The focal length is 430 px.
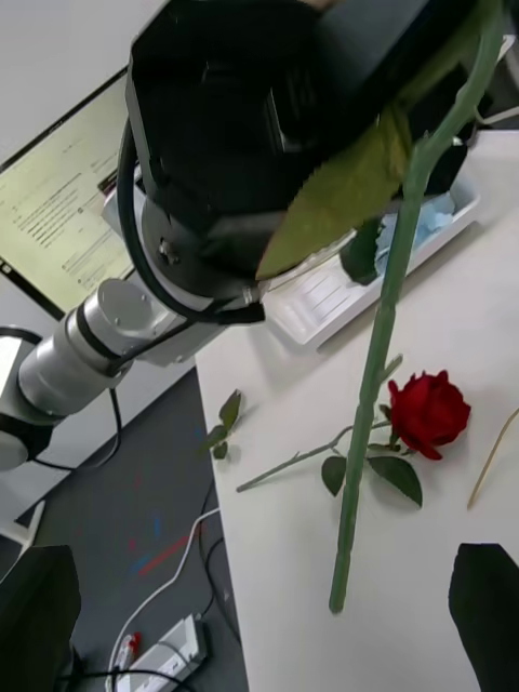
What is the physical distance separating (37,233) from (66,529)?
5.600 ft

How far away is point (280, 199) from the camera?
0.135m

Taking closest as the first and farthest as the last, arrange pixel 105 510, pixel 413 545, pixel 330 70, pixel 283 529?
pixel 330 70 < pixel 413 545 < pixel 283 529 < pixel 105 510

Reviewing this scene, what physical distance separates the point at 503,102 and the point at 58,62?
5.917 feet

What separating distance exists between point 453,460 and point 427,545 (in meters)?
0.084

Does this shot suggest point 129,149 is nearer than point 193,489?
Yes

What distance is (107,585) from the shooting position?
73.56 inches

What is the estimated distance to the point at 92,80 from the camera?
1923 millimetres

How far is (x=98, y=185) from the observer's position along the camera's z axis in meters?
1.844

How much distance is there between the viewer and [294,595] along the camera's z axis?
419mm

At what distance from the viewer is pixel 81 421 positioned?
2729 millimetres

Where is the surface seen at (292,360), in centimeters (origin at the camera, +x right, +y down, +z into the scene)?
(6.3, 2.2, 70.0)

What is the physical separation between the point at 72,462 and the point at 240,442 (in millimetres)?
2613

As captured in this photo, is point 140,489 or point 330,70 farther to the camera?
point 140,489

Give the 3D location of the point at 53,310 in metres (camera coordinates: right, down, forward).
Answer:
(-0.850, -0.155, 1.795)

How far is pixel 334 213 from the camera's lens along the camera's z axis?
0.127 m

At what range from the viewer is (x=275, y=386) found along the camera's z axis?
0.683m

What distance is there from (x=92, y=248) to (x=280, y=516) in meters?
1.670

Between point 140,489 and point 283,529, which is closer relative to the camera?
point 283,529

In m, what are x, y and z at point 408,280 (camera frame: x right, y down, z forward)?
(0.231, -0.100, 0.636)

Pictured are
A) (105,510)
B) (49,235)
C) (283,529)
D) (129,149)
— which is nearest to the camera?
(129,149)

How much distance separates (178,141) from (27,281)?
1853 mm

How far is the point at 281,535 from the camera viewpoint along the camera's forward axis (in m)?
0.479
